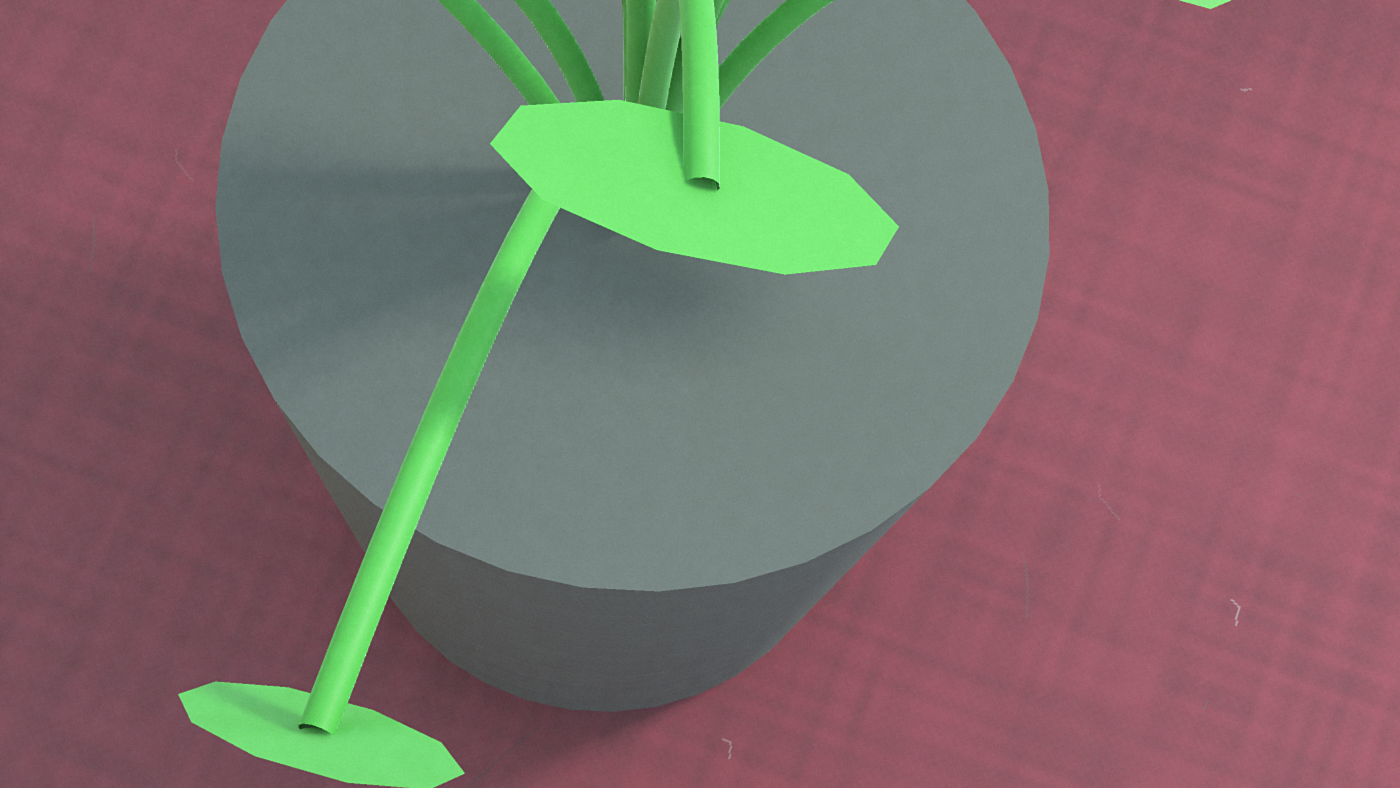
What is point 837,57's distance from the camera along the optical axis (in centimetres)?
53.5

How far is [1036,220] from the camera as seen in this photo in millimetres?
526

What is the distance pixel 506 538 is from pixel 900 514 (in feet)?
0.199

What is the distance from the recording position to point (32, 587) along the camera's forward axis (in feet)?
2.004

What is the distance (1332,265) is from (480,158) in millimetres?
202

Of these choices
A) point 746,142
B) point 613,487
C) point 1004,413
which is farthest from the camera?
point 1004,413

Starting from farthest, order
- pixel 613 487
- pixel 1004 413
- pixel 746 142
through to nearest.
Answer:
1. pixel 1004 413
2. pixel 613 487
3. pixel 746 142

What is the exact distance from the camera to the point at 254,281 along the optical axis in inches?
20.18

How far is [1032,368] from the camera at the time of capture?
0.642 metres

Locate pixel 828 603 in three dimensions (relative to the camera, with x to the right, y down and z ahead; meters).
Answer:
(0.023, 0.038, 0.621)

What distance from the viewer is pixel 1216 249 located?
655 mm

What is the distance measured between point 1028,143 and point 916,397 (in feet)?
0.154

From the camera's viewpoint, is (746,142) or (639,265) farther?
(639,265)

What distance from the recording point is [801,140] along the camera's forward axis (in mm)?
529

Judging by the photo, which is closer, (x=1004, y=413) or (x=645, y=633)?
(x=645, y=633)

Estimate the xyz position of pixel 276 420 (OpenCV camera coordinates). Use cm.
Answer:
(-7.7, 0.5, 62.7)

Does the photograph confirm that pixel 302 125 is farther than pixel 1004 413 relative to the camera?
No

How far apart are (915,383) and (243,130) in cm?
10.9

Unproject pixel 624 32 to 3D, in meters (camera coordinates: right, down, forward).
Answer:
(-0.011, -0.050, 0.481)

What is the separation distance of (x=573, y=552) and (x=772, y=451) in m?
0.033

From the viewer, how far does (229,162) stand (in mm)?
520

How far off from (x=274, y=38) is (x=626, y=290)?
0.068 m

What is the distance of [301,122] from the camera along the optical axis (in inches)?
20.62
